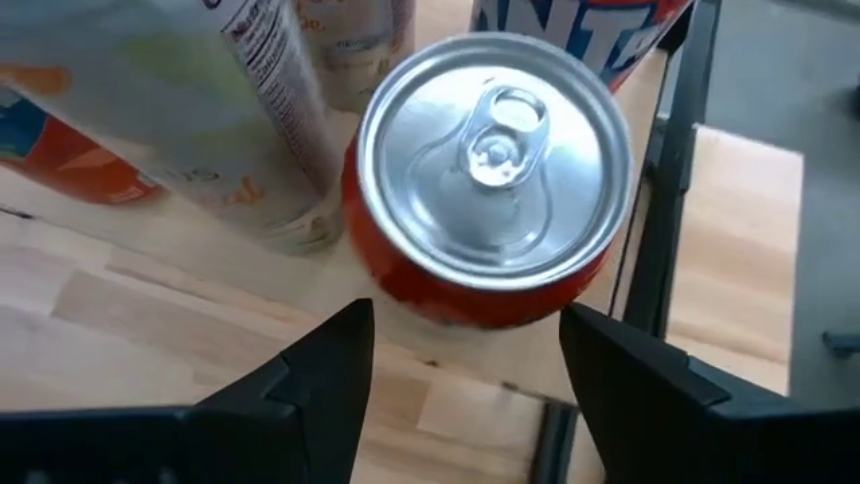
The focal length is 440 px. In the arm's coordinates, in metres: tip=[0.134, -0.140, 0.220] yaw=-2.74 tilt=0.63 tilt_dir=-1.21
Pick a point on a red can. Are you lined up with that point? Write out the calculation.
Red can: pixel (487, 175)
Spot straight below the gripper: (480, 316)
Error right in the image ~ -0.002 m
Error up in the image ~ 0.025 m
Image right, in the arm's axes = (cos(yaw), sin(yaw)) = (cos(-2.74), sin(-2.74)) = (-0.920, -0.391)
Image up, in the arm's axes = (-sin(yaw), cos(yaw)) = (0.391, -0.920)
Move = error right * image right + error up * image up = -0.002 * (-0.920, -0.391) + 0.025 * (0.391, -0.920) = (0.012, -0.022) m
Goal = tip + move = (0.134, -0.140) + (0.012, -0.022) = (0.146, -0.162) m
Distance to move = sqrt(0.012**2 + (-0.022)**2) = 0.025 m
Lined up (within 0.02 m)? 0.025 >= 0.02, so no
